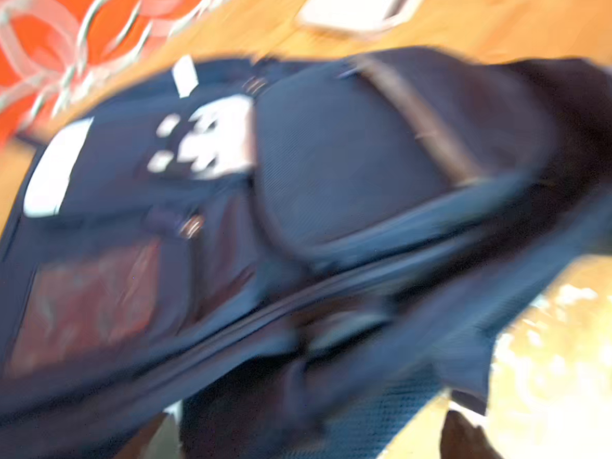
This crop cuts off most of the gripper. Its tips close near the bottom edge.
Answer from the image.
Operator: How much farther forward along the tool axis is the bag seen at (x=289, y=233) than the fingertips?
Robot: 0.108 meters
